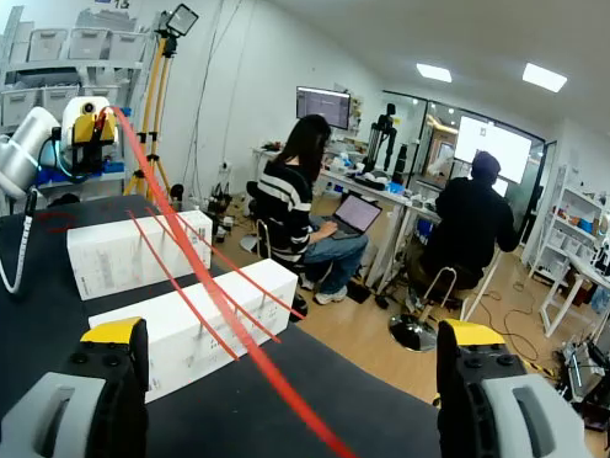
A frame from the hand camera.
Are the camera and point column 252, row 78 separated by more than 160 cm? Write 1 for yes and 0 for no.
1
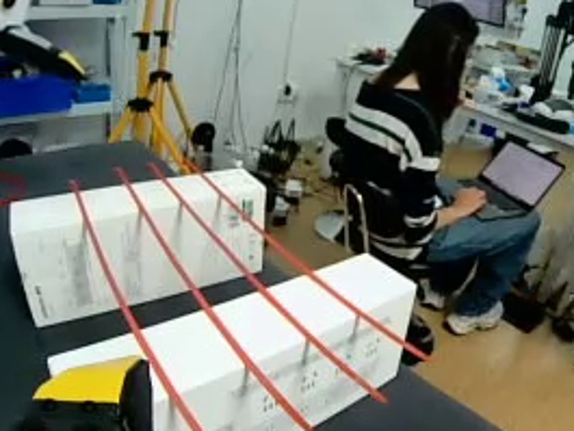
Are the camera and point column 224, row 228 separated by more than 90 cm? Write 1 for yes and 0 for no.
0
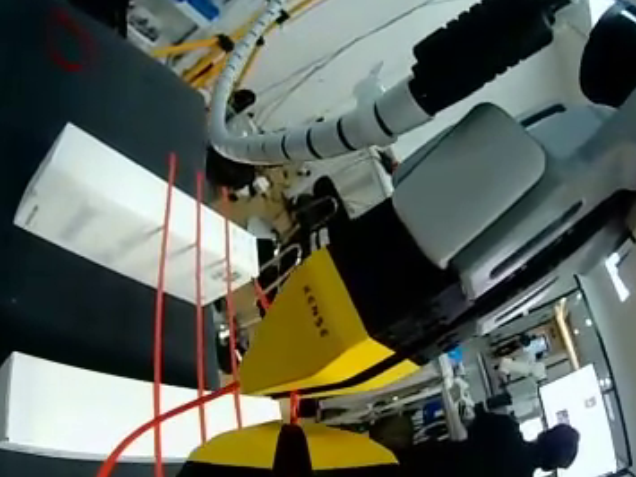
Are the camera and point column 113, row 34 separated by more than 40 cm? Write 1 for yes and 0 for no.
1
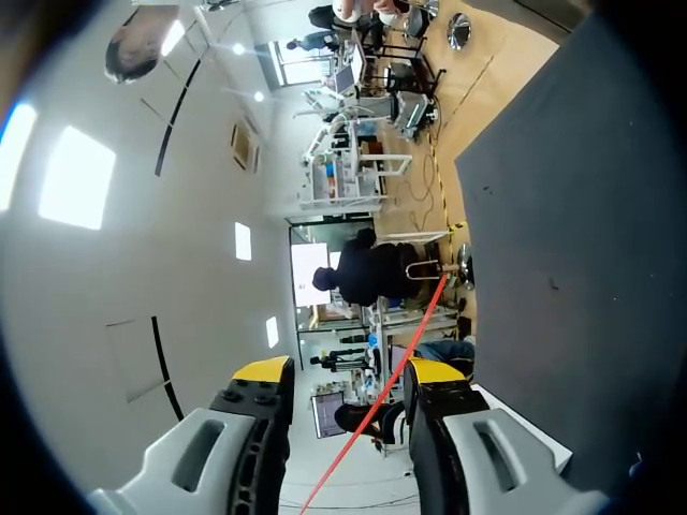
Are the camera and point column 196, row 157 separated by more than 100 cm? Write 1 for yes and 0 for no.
1
